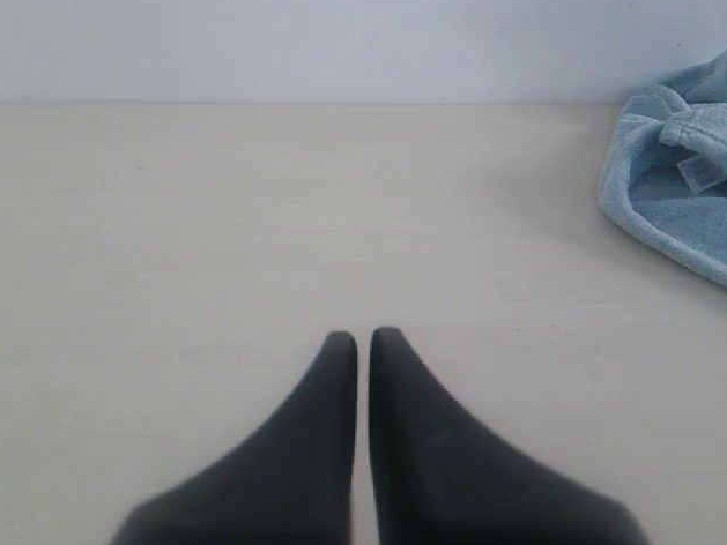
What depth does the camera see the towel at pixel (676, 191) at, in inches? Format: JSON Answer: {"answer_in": 18.3}
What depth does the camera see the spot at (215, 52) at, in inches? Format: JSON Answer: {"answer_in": 24.5}
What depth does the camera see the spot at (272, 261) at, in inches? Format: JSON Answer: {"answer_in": 16.6}
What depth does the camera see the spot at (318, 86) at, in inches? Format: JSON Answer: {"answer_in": 25.5}
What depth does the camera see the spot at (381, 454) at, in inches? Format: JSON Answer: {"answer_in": 3.8}
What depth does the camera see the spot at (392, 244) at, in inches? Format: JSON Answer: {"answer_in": 17.3}
